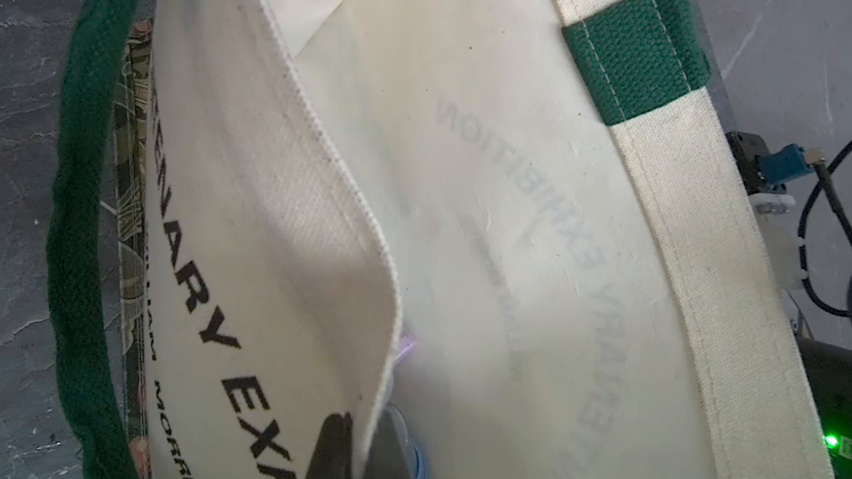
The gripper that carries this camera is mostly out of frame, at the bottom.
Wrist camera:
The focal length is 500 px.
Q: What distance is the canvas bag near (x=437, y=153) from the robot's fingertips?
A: I'd put it at 0.16 m.
